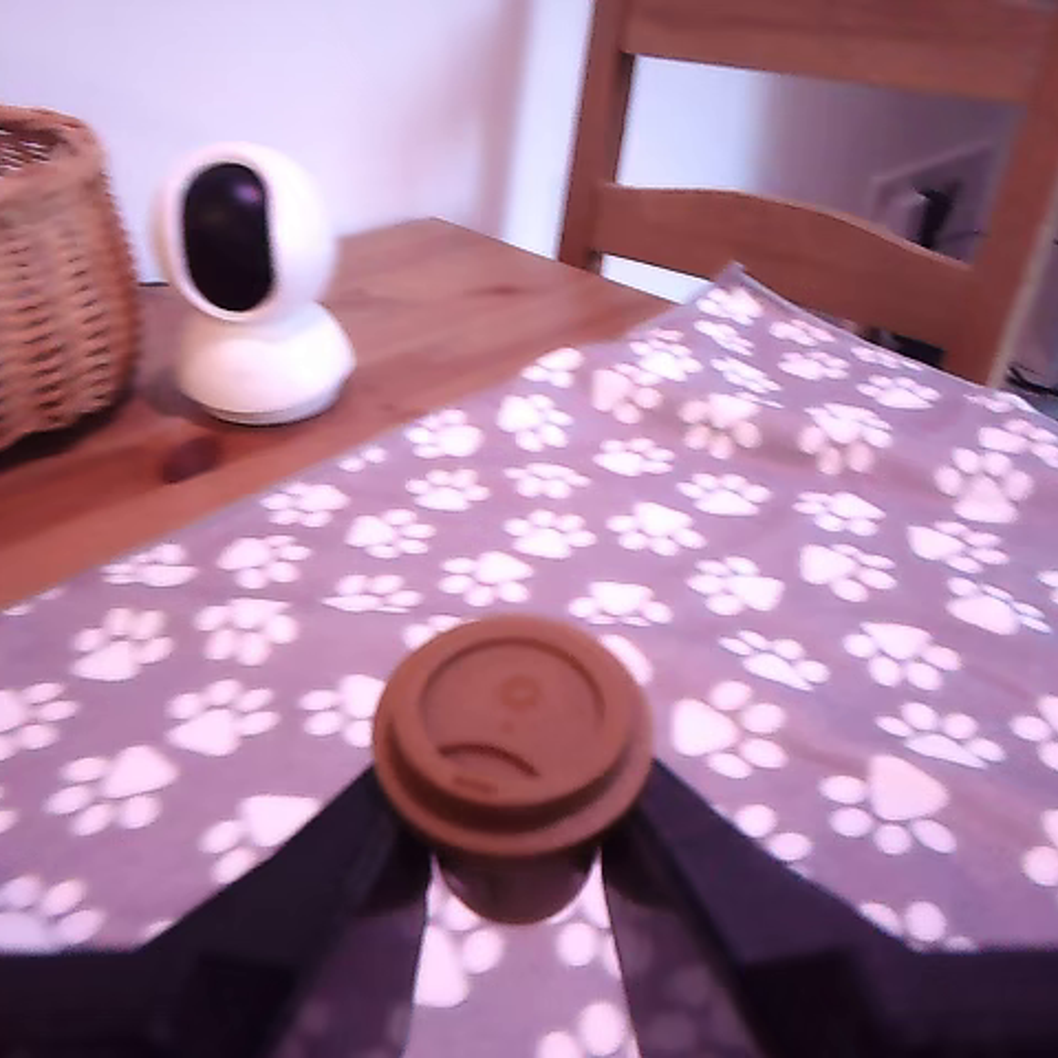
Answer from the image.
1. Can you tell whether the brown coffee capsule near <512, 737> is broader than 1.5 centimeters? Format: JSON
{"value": true}
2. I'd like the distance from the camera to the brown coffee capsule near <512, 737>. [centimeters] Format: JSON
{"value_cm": 10.7}
